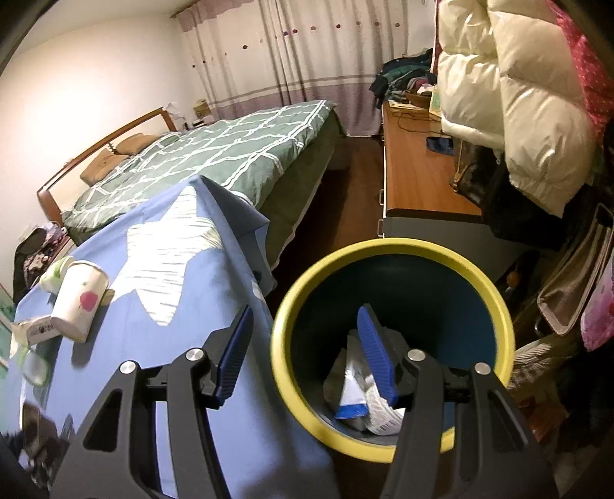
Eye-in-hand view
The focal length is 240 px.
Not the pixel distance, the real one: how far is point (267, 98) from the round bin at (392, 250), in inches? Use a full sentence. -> Taking depth into account, point (267, 98) and the round bin at (392, 250) are 119.3 in apart.
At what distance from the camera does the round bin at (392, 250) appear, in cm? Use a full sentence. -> The range from the camera to the round bin at (392, 250) is 26.3 cm.
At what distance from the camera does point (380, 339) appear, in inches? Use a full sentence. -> The range from the camera to point (380, 339) is 3.4 in.
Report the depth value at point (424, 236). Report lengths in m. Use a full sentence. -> The distance from the camera to point (424, 236) is 0.523 m.
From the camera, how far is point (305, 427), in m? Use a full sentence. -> In this image, the depth of point (305, 427) is roughly 0.139 m.
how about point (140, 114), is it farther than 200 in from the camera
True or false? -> false
